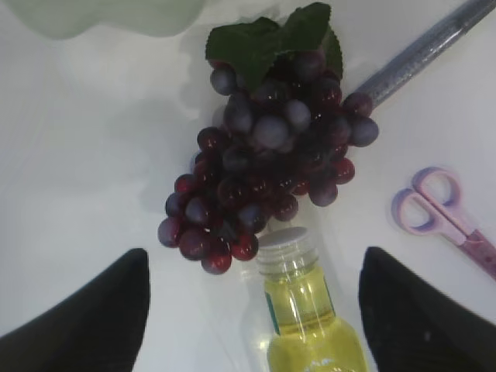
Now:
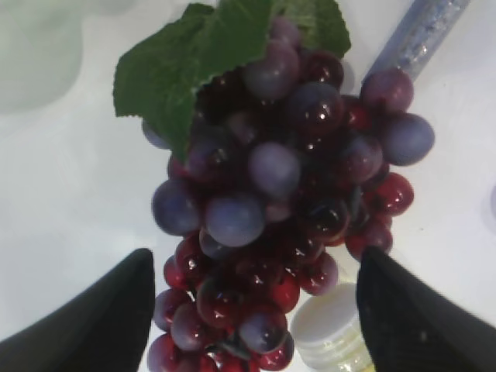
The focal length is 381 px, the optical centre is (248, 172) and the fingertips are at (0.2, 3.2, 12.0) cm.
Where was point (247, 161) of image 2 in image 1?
[284, 107]
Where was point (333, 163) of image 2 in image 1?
[323, 131]
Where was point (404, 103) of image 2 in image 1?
[366, 113]
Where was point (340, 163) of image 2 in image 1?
[328, 131]
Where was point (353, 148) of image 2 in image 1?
[338, 123]
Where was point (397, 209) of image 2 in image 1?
[344, 179]
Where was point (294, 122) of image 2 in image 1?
[314, 96]
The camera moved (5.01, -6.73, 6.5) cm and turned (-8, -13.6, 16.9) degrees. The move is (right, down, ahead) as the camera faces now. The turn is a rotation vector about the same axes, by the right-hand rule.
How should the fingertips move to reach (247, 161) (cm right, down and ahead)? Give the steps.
Same point in image 1: (284, 107)
Lens distortion: small
Corrected for the turn = (284, 107) rotated by (8, 13.6, -16.9) degrees = (350, 24)
Parallax in y = 24 - 161 = -137 px
Pixels from centre = 24 - 172 = -148 px
Depth = (focal length · move down - pixels from centre · move ahead) / parallax = (381 · (-6.73) - (-148) · 6.5) / (-137) = (-2564.13 - (-962)) / (-137) = -1602.13 / (-137) = 11.7 cm
Right of the camera = (x - centre x) · depth / focal length = (247 - 248) · 11.7 / 381 = 0.0 cm
Down from the camera = (y - centre y) · depth / focal length = (161 - 172) · 11.7 / 381 = -0.3 cm
From the fingertips = (right, down, depth) - fingertips = (0.0, -0.3, 11.7) - (0.2, 3.2, 12.0) = (-0.2, -3.5, -0.3) cm
Between the fingers? no
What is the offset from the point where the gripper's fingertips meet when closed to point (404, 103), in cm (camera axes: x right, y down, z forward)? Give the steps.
Same point in image 1: (366, 113)
Lens distortion: small
Corrected for the turn = (366, 113) rotated by (8, 13.6, -16.9) degrees = (446, -4)
Parallax in y = -4 - 103 = -107 px
Pixels from centre = -4 - 172 = -176 px
Depth = (focal length · move down - pixels from centre · move ahead) / parallax = (381 · (-6.73) - (-176) · 6.5) / (-107) = (-2564.13 - (-1144)) / (-107) = -1420.13 / (-107) = 13.3 cm
Right of the camera = (x - centre x) · depth / focal length = (404 - 248) · 13.3 / 381 = 5.4 cm
Down from the camera = (y - centre y) · depth / focal length = (103 - 172) · 13.3 / 381 = -2.4 cm
From the fingertips = (right, down, depth) - fingertips = (5.4, -2.4, 13.3) - (0.2, 3.2, 12.0) = (5.2, -5.6, 1.3) cm
Between the fingers? no
